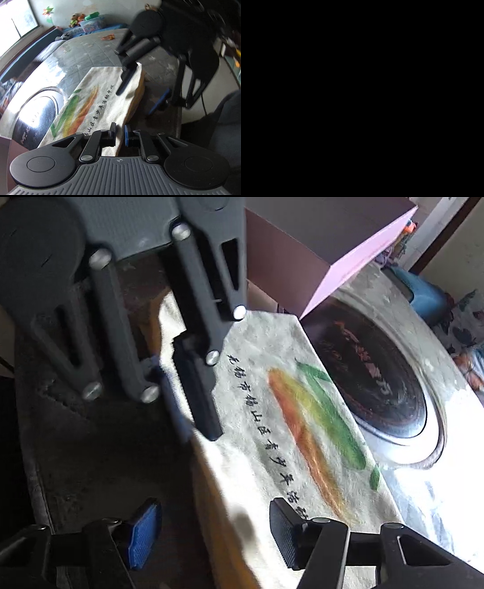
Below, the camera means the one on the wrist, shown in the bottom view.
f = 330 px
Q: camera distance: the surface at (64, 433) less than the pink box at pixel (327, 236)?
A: Yes.
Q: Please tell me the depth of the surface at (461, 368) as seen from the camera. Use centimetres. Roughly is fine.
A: 135 centimetres, roughly.
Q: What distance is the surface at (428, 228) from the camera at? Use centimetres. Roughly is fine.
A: Maybe 328 centimetres.
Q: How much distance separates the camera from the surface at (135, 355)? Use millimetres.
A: The depth is 129 millimetres.
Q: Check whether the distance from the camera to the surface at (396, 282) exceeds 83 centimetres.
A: Yes.
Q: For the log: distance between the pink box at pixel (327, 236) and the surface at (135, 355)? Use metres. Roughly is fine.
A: Roughly 0.40 metres in a straight line.
